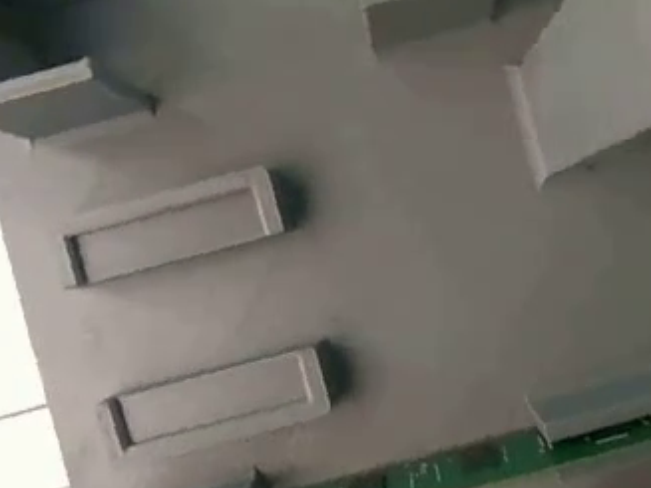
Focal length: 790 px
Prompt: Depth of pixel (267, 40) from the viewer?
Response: 0.212 metres

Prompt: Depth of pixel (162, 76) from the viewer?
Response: 0.215 metres

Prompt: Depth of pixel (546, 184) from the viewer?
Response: 0.205 metres

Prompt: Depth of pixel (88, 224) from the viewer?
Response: 0.206 metres

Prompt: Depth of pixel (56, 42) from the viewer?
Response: 0.218 metres

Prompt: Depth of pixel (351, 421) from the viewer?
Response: 0.211 metres

